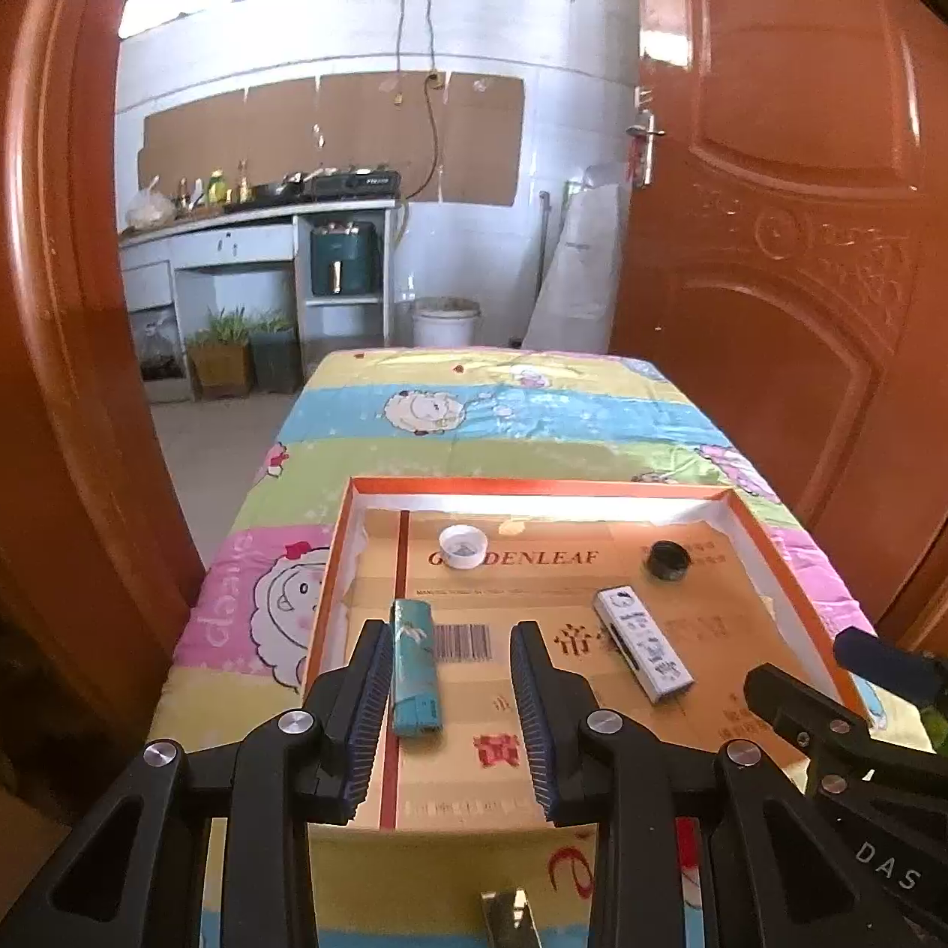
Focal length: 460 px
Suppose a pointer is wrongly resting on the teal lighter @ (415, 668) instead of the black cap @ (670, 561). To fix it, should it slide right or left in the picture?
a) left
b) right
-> b
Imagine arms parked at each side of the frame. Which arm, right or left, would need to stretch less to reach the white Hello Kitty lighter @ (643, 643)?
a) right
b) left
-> a
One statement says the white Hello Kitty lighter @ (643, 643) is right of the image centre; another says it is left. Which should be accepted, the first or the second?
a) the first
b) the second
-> a
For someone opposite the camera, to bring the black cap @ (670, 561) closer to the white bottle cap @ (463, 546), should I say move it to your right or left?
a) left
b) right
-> b
